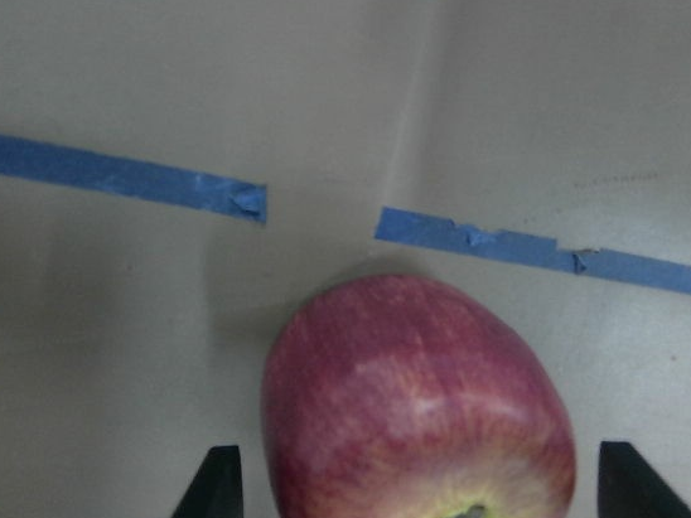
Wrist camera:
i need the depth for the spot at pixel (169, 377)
approx. 0.172 m
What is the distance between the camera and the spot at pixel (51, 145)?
approx. 0.148 m
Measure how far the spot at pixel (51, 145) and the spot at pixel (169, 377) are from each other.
approx. 0.071 m
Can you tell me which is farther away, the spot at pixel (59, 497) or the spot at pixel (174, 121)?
the spot at pixel (59, 497)
